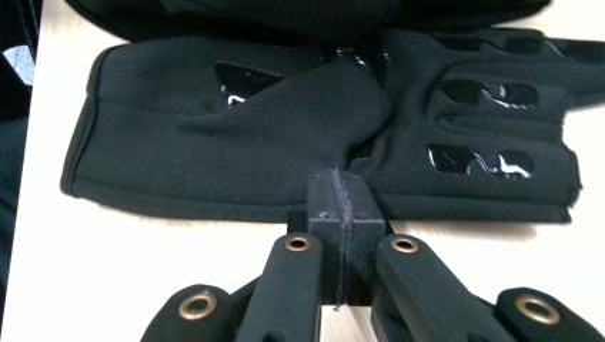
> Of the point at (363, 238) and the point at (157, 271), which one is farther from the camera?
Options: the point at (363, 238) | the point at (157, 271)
the point at (157, 271)
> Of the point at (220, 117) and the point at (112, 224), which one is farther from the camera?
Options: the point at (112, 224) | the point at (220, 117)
the point at (220, 117)
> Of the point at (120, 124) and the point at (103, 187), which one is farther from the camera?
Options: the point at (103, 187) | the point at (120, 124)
the point at (120, 124)
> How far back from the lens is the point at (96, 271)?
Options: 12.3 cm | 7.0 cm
12.3 cm
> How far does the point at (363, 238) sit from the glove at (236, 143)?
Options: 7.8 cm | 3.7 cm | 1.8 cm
7.8 cm
